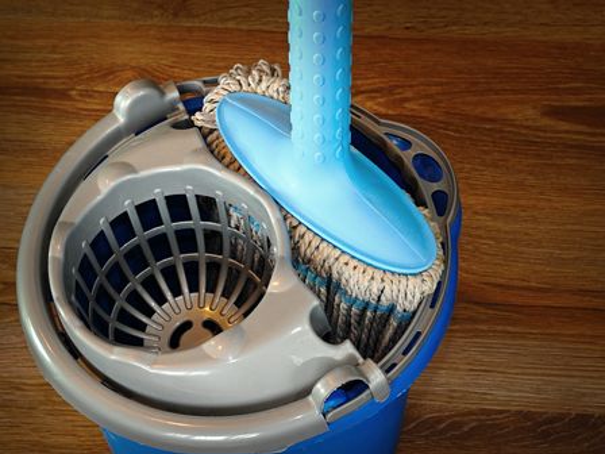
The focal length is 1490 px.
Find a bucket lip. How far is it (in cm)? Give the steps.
Location: (74, 376)
Edge pixels: (62, 157), (208, 453)
Size in the image = sqrt((208 - 62)^2 + (453 - 157)^2) = 330 px
Physical size ≈ 20.5 cm
Depth = focal length * physical size / size in the image = 1490 * 20.5 / 330 = 92.6 cm
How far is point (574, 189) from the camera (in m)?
1.345
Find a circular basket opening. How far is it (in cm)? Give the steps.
Location: (168, 270)
Edge pixels: (68, 289), (270, 251)
Size in the image = sqrt((270 - 68)^2 + (289 - 251)^2) = 206 px
Physical size ≈ 14.6 cm
Depth = focal length * physical size / size in the image = 1490 * 14.6 / 206 = 105.6 cm
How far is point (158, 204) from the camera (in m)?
1.039
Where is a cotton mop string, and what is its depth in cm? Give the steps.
Location: (318, 258)
Edge pixels: (220, 77), (396, 339)
Size in the image = sqrt((396 - 220)^2 + (339 - 77)^2) = 316 px
Physical size ≈ 20.9 cm
Depth = focal length * physical size / size in the image = 1490 * 20.9 / 316 = 98.5 cm
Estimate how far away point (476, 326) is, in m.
1.250
